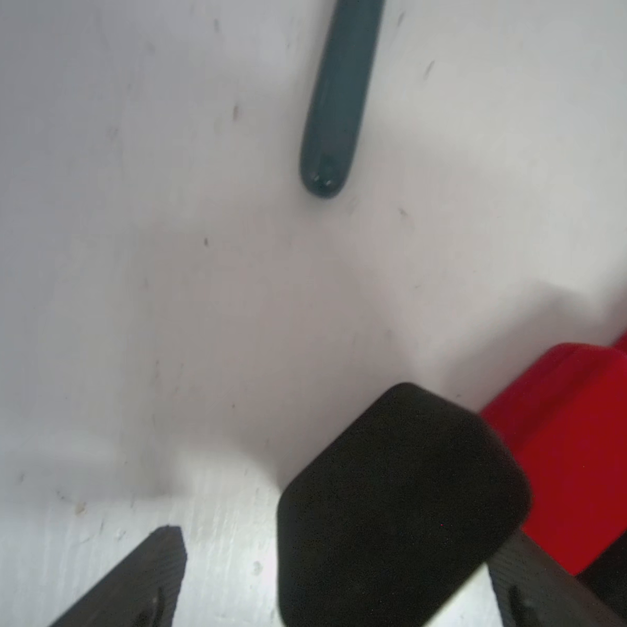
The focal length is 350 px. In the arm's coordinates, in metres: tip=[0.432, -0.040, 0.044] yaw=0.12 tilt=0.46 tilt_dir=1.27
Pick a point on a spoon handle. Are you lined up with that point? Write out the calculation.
Spoon handle: at (336, 109)
Spot straight below the gripper: (308, 508)
Offset right in the image: about 0.009 m
Offset up in the image: about 0.112 m
Image right, in the arm's axes = (cos(yaw), sin(yaw)) = (cos(0.12), sin(0.12)) = (0.993, 0.120)
Image up, in the arm's axes = (-sin(yaw), cos(yaw)) = (-0.120, 0.993)
Move = offset right * image right + offset up * image up = 0.009 * (0.993, 0.120) + 0.112 * (-0.120, 0.993) = (-0.005, 0.112) m
Target = tip + move = (0.432, -0.040) + (-0.005, 0.112) = (0.427, 0.072) m
Distance to move = sqrt((-0.005)^2 + 0.112^2) = 0.112 m
Lined up (within 0.02 m)? 0.112 >= 0.02, so no
